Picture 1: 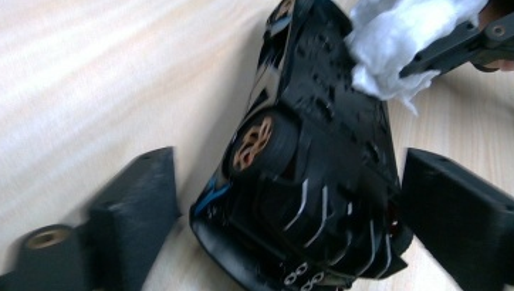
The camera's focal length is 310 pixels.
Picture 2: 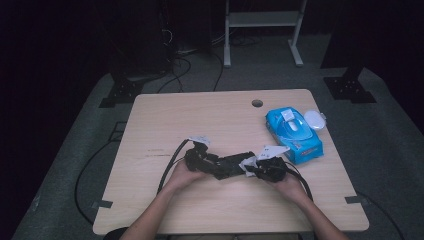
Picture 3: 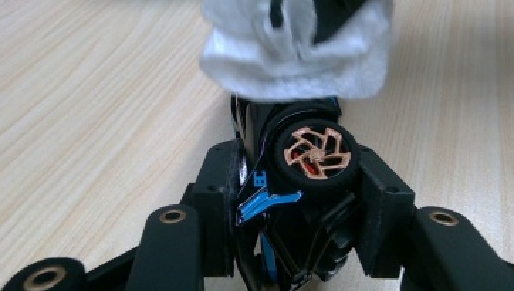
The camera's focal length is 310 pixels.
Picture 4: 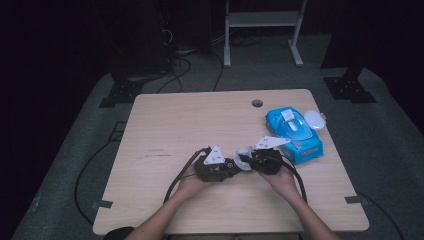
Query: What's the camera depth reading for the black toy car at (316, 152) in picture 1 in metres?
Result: approx. 0.082 meters
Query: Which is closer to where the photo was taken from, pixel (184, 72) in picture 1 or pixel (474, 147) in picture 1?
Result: pixel (184, 72) in picture 1
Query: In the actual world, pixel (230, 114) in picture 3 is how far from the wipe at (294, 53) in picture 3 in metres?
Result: approx. 0.095 meters
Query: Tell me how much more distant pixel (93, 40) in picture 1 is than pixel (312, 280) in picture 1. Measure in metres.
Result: approx. 0.047 meters
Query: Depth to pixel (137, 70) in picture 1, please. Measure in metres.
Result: approx. 0.128 meters
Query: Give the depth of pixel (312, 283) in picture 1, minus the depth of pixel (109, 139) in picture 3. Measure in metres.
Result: -0.094 meters
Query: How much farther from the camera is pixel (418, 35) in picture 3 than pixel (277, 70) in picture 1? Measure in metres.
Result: 0.107 meters
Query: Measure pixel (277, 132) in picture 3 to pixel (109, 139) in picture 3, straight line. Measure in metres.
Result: approx. 0.130 meters
